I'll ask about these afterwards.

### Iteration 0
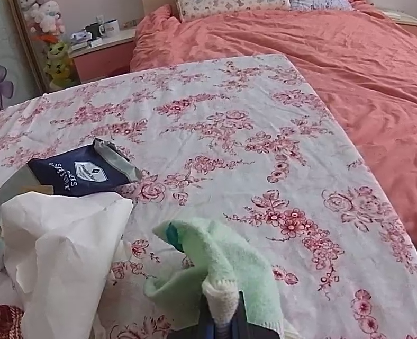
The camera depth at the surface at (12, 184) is 20 cm.

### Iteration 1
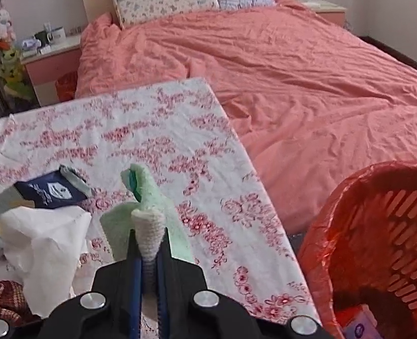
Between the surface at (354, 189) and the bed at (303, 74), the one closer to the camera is the surface at (354, 189).
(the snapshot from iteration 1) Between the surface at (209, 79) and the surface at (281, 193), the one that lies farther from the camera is the surface at (209, 79).
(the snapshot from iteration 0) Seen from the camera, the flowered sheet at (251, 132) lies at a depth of 26 cm.

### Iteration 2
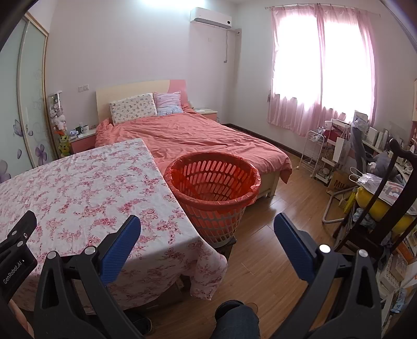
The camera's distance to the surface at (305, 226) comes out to 114 cm.
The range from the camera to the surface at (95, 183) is 38 cm.
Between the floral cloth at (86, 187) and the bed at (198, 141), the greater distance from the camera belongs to the bed.
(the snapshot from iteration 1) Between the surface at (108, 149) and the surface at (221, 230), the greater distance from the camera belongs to the surface at (108, 149).
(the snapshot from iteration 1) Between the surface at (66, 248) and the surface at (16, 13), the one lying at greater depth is the surface at (16, 13).
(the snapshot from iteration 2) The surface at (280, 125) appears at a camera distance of 246 cm.
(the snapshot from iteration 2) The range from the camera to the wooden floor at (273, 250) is 98 cm.
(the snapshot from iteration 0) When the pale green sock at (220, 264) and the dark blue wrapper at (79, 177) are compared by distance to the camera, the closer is the pale green sock.
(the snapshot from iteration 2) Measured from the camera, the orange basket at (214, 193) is 66 cm away.
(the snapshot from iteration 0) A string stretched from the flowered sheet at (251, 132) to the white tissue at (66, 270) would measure 18 cm.
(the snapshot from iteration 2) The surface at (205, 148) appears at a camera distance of 126 cm.
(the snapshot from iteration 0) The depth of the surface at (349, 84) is 93 cm.
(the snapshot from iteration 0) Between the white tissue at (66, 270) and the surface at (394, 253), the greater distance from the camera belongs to the surface at (394, 253).
